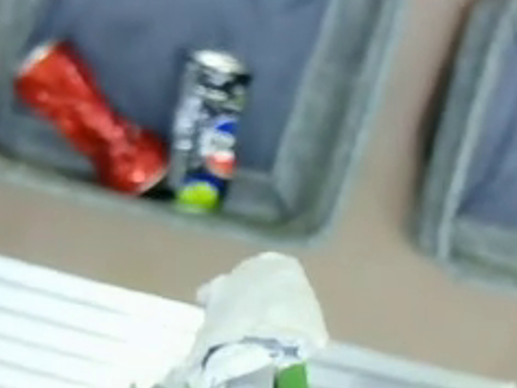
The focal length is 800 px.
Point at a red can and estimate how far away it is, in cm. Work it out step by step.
Pixel: (128, 154)
Opposite edges: (28, 54), (154, 186)
Span in the image = √((154 - 28)² + (186 - 54)²) = 182 px
Physical span ≈ 12.8 cm
Depth = focal length · physical span / span in the image = 800 · 12.8 / 182 = 56.3 cm
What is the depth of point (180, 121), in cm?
56.2
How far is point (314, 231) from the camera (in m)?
0.572
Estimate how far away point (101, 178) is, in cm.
58.3
